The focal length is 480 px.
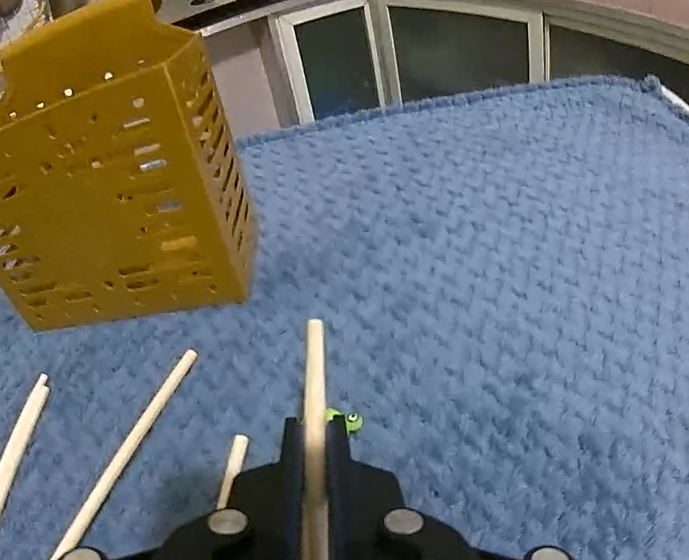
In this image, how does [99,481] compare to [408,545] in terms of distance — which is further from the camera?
[99,481]

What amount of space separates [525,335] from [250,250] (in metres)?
0.156

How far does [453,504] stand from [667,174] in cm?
28.5

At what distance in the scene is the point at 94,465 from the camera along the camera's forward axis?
0.181 meters

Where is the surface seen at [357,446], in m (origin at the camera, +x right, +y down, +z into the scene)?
(0.006, 0.064, 0.176)

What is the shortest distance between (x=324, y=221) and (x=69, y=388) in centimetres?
17.8

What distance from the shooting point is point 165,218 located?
211 millimetres

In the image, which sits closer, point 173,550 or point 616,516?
point 173,550

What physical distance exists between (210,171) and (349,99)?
1.220 meters

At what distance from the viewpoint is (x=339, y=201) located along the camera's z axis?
0.994 feet

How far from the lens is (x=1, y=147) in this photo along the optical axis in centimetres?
17.3

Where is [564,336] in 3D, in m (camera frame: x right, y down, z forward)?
(0.100, 0.024, 0.199)

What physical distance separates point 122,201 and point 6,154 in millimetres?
65

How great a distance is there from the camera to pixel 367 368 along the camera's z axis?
203 mm

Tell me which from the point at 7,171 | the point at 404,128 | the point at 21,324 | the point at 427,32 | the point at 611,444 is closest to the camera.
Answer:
the point at 611,444

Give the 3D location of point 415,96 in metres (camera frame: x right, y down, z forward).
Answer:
(0.212, -0.536, 1.308)

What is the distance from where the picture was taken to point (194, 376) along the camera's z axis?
8.39 inches

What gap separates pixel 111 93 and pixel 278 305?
132 mm

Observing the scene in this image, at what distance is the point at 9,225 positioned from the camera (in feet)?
0.668

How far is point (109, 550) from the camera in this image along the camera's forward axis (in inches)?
5.89

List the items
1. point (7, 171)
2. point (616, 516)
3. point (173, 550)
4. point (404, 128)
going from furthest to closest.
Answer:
1. point (404, 128)
2. point (7, 171)
3. point (616, 516)
4. point (173, 550)

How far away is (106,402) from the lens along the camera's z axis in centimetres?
20.7

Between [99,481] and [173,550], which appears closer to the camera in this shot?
[173,550]
